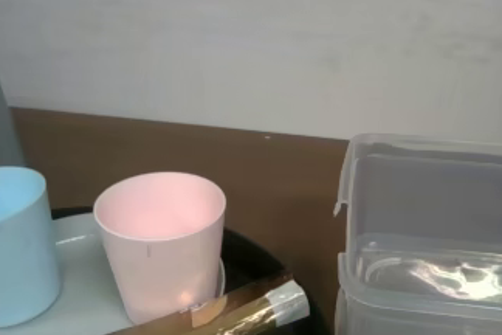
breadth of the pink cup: 0.07 m
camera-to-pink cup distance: 0.33 m
